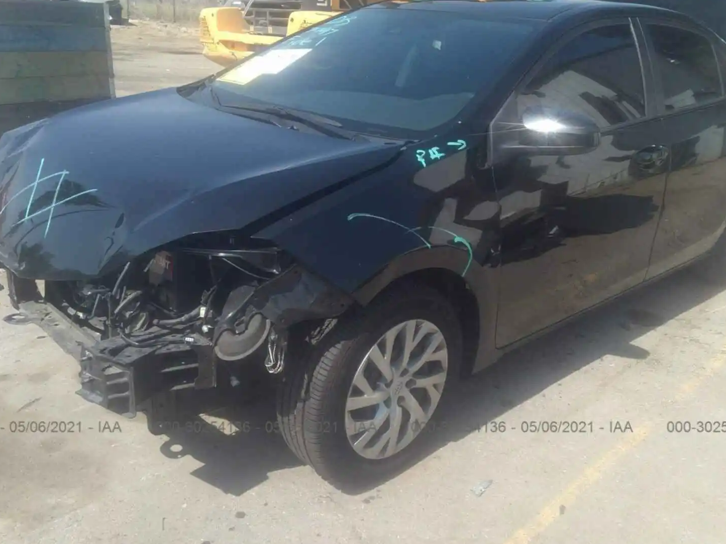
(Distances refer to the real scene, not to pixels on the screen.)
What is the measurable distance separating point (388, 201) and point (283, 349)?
63 cm

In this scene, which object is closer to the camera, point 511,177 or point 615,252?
point 511,177

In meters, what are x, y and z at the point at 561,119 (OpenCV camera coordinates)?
(0.81, -0.62, 3.12)

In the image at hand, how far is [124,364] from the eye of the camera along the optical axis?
2500mm

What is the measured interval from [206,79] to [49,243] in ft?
5.81

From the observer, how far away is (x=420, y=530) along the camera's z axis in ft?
9.42

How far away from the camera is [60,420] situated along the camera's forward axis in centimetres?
347

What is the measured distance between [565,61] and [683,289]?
237 cm

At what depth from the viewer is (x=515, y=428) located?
138 inches

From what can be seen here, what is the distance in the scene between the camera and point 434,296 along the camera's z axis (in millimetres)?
2980

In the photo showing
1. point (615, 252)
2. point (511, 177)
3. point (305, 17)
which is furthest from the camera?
point (305, 17)

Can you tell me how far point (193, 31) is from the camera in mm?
31548

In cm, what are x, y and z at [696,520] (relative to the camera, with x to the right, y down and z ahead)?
(127, 95, 295)

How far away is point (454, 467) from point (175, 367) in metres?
1.28

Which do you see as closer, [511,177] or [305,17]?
[511,177]

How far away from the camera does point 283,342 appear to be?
2640 mm

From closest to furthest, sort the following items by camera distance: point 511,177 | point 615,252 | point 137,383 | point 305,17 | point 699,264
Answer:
point 137,383
point 511,177
point 615,252
point 699,264
point 305,17

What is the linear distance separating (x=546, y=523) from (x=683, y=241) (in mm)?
2136

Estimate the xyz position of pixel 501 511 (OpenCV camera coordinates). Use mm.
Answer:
(526, 911, 2979)

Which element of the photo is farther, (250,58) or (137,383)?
(250,58)

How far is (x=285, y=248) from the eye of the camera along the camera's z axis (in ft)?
8.29

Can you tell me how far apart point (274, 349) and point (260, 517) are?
0.69 meters

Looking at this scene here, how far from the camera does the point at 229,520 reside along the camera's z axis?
289 cm
